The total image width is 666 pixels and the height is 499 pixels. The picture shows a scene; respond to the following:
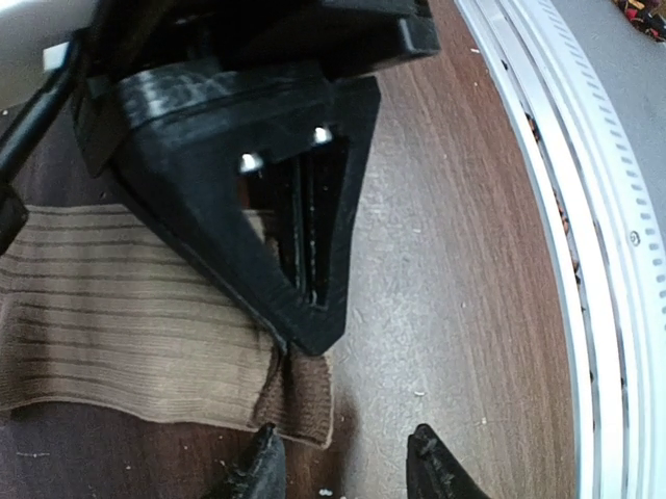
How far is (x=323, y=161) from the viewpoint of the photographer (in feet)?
0.313

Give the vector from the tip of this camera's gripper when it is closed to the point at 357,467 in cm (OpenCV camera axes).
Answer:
(0.5, 2.3, 2.0)

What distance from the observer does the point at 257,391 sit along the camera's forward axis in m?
0.110

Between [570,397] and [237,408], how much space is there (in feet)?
0.502

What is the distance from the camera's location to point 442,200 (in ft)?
0.486

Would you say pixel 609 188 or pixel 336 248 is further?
pixel 609 188

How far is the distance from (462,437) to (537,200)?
12.2cm

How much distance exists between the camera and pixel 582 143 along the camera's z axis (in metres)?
0.183

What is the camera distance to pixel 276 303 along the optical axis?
85mm

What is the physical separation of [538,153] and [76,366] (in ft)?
0.794

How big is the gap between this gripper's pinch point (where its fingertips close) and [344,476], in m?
0.032

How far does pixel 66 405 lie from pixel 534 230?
21.9 centimetres

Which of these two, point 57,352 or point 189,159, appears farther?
point 57,352

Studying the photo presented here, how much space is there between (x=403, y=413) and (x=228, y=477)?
7.6 centimetres

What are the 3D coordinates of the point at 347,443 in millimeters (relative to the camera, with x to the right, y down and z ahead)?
(2, 66, 115)

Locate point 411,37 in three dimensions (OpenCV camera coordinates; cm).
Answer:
(1.4, -4.6, 6.2)

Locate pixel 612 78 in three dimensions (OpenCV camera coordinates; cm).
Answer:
(24.7, -16.6, 22.5)

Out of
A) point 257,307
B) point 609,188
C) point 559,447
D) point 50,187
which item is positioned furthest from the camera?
point 609,188

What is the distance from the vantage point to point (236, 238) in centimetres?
6.9

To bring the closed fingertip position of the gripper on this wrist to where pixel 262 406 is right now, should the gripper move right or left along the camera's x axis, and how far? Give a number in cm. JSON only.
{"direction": "left", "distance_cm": 2.8}

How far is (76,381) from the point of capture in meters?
0.098

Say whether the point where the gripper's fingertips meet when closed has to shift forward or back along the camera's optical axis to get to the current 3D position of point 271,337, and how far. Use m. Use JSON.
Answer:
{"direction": "forward", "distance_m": 0.019}

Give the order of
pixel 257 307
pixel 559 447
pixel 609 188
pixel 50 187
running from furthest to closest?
pixel 609 188 → pixel 559 447 → pixel 50 187 → pixel 257 307

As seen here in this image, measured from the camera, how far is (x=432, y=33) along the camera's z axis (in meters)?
0.067

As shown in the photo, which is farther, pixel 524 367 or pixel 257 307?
pixel 524 367

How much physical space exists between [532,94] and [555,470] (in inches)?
8.55

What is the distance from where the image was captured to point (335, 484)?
11.0cm
